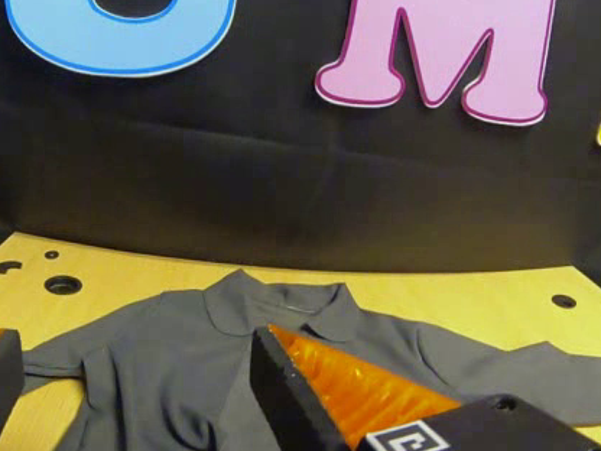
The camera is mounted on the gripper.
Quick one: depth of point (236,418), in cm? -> 40.7
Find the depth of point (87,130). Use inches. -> 21.0
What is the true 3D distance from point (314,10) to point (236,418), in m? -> 0.485
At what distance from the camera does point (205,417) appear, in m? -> 0.397
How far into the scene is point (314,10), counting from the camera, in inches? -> 18.5
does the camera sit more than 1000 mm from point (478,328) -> No.
